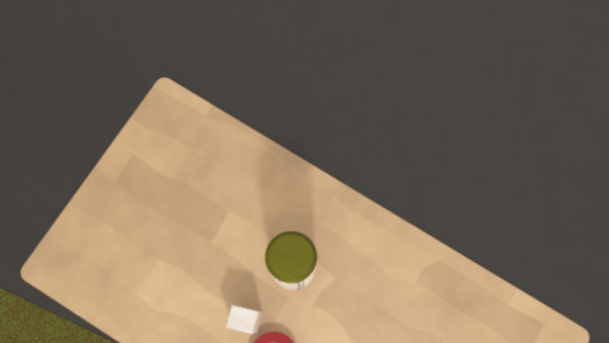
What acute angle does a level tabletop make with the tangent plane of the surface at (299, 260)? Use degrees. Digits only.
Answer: 0
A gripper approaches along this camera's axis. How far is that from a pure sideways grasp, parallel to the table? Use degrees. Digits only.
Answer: 75
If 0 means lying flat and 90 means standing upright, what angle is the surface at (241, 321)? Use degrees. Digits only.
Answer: 0
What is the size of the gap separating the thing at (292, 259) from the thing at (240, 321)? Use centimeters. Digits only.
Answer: 4
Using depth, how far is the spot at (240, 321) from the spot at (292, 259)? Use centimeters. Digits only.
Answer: 11
